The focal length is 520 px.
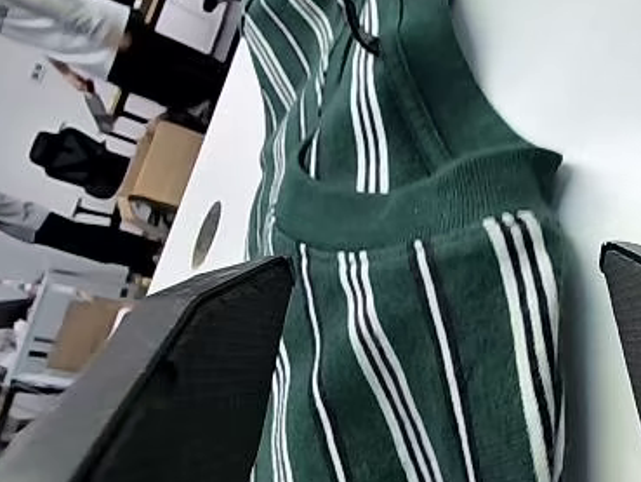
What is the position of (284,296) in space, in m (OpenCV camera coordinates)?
(-0.006, 0.010, 0.098)

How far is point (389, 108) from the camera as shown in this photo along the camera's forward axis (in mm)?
186

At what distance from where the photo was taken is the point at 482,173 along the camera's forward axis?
0.456 feet

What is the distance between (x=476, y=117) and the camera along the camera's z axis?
0.172 meters

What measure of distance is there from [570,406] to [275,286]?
0.077 meters

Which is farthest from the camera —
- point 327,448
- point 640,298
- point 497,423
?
point 327,448

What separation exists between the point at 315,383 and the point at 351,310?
0.028m

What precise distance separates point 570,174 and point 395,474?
0.313ft

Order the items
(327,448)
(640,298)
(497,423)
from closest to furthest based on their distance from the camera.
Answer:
(640,298)
(497,423)
(327,448)

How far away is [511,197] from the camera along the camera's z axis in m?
0.132

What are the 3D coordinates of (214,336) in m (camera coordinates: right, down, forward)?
(-0.014, 0.013, 0.074)

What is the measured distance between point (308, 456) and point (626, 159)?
0.127m

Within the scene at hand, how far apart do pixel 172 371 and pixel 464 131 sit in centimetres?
13.5

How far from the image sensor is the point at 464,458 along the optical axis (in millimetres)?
122

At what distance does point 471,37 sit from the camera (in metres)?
0.203

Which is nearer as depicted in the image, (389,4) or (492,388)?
(492,388)

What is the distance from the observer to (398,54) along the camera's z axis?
0.186 metres

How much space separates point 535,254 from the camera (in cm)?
11.8

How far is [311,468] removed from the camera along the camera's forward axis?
0.165 meters

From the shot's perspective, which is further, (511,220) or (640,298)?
(511,220)

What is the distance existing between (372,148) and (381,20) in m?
0.051

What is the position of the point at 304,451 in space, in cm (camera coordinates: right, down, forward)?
(-0.4, 6.6, 16.8)

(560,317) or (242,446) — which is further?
(560,317)
